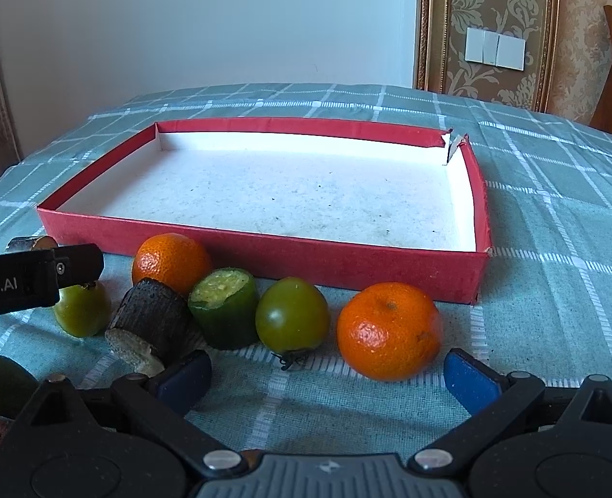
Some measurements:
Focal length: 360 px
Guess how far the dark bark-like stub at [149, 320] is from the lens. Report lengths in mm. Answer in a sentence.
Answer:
The image puts the dark bark-like stub at [149, 320] at a depth of 140 millimetres.
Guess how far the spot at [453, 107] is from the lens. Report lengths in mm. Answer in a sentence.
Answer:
The image puts the spot at [453, 107] at a depth of 510 millimetres.
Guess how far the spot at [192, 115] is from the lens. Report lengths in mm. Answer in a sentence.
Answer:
The image puts the spot at [192, 115] at a depth of 507 millimetres.
